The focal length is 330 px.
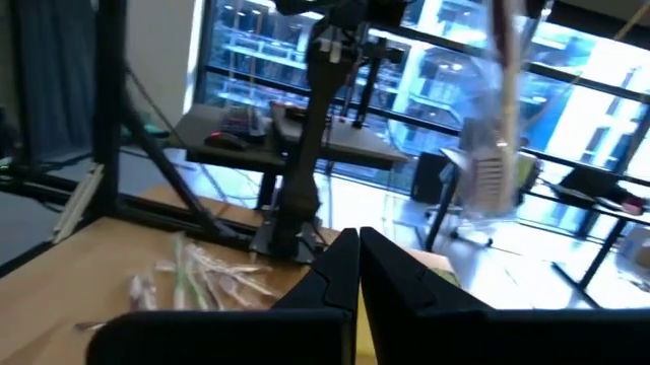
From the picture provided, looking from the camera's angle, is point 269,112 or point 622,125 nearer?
point 269,112

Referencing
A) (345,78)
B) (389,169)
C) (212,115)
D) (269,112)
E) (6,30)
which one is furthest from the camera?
(6,30)

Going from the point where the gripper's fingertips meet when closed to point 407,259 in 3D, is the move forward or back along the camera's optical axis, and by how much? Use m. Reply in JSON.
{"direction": "back", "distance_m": 0.031}

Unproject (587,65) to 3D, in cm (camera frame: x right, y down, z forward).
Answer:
(258.4, -117.7, 328.3)

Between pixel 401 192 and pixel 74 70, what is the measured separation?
3.149m

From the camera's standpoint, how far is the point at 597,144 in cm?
348.2

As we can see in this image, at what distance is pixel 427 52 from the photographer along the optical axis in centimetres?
336.3

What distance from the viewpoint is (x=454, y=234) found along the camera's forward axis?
10.436ft

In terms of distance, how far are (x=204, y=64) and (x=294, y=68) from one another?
93.2cm

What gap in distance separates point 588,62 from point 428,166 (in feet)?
6.228

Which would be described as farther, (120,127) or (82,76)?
(82,76)

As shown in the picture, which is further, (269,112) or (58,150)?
(58,150)

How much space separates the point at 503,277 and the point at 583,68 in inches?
92.21

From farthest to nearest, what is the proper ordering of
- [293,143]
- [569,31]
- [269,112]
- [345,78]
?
[569,31] → [269,112] → [293,143] → [345,78]

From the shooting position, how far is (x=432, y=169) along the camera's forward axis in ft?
11.285

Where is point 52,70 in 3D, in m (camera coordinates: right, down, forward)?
(-1.935, -0.772, 2.250)

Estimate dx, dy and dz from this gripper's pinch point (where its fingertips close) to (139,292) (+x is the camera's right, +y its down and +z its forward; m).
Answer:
(-0.281, 0.138, 0.350)

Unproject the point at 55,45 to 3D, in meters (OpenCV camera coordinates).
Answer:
(-1.901, -0.941, 2.235)

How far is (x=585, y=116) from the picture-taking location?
341.0 cm

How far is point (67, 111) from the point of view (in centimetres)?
245.5

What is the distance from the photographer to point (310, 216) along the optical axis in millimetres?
625

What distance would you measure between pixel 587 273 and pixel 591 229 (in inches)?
47.47

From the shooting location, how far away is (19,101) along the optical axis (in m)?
2.135

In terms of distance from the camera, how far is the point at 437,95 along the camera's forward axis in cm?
347.7

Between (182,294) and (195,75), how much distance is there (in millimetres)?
3366

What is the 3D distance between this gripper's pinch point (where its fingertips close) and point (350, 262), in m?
0.032

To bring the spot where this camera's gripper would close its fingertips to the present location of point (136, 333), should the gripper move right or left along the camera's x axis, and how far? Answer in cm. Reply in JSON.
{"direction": "left", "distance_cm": 3.1}
